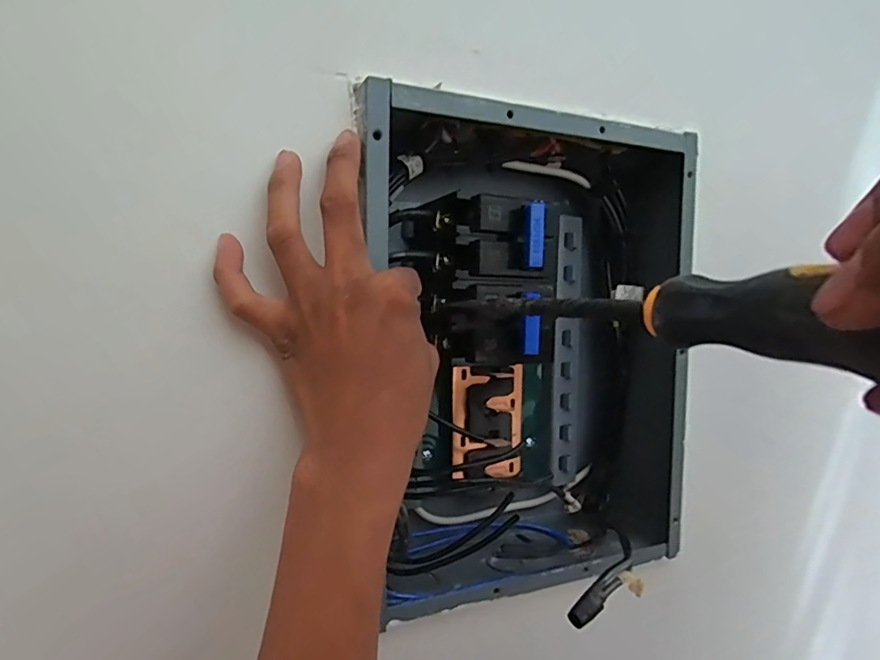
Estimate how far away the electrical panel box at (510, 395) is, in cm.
35.5
